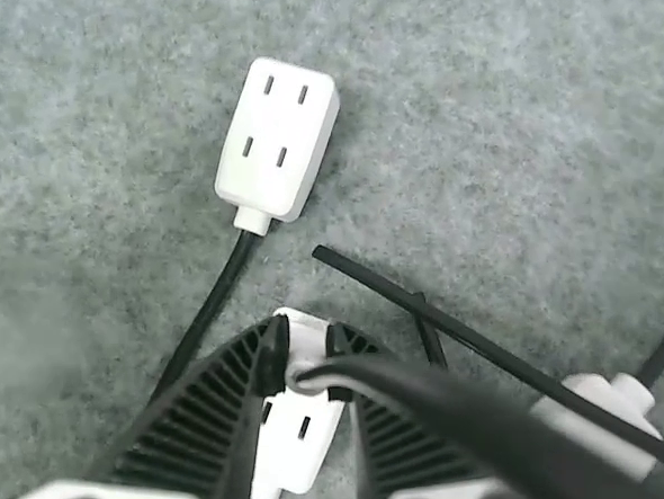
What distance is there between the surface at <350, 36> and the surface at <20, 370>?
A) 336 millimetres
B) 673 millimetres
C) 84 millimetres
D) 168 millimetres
D

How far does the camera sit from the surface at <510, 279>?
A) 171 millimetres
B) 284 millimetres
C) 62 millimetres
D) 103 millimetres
A

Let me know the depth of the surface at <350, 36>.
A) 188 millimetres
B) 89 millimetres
A

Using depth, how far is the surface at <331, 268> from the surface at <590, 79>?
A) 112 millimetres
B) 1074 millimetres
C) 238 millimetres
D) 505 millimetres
A

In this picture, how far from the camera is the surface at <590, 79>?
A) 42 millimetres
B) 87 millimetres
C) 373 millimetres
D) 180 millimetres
D

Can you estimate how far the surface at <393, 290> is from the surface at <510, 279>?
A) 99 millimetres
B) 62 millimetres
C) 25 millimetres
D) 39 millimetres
D

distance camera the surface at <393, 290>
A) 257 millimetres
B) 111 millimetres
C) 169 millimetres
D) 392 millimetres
C

